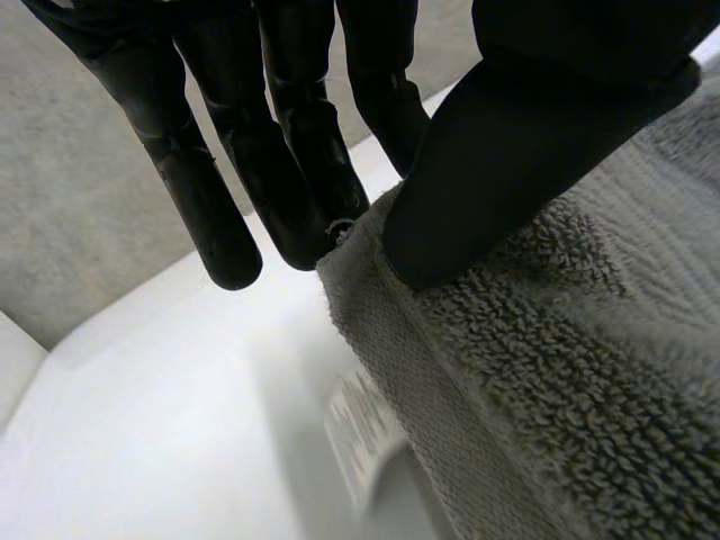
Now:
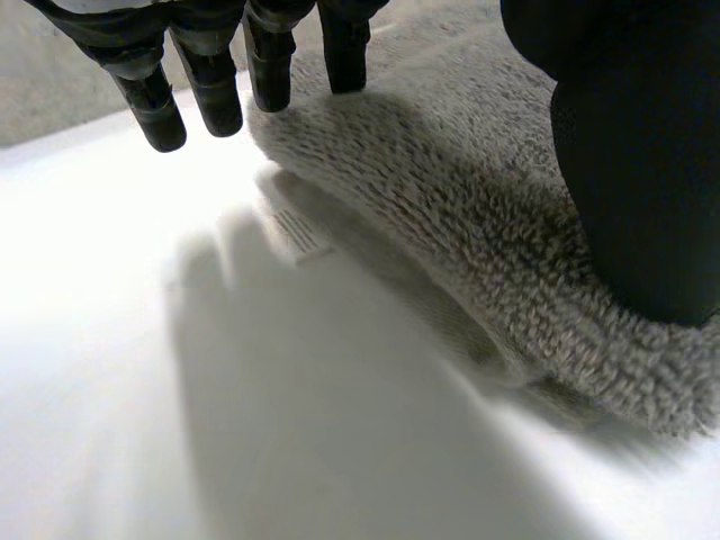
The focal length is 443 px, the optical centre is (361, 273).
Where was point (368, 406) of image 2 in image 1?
out of view
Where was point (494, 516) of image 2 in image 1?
out of view
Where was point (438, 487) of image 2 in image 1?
out of view
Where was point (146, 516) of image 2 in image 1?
out of view
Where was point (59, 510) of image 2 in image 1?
out of view
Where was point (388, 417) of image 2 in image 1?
out of view
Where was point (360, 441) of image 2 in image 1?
out of view
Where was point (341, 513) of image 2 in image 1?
out of view
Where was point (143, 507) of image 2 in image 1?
out of view
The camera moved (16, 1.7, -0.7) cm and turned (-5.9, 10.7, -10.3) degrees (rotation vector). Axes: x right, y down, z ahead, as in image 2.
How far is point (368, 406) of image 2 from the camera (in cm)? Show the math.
In image 1: out of view, so can't triangulate
Depth ≈ 23.1 cm
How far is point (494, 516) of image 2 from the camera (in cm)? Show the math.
In image 1: out of view, so can't triangulate
Depth ≈ 18.7 cm
